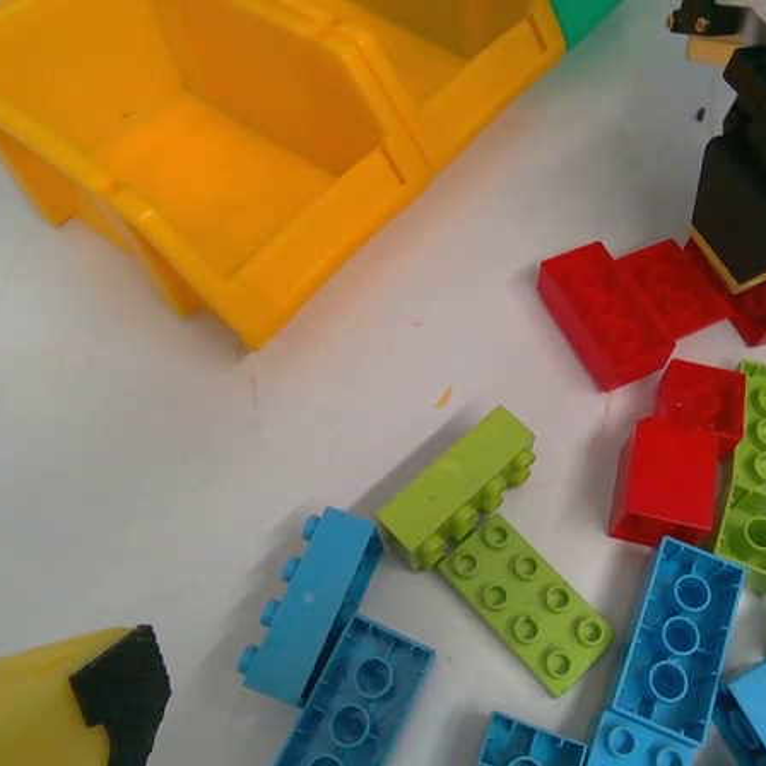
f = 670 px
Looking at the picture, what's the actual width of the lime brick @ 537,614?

The lime brick @ 537,614: about 3.1 cm.

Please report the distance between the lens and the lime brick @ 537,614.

It's 24.4 cm away.

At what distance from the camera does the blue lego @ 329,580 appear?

About 22.6 cm from the camera.

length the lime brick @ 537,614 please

Around 6.3 cm, longest side.

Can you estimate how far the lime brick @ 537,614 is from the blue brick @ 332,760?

approx 8.4 cm

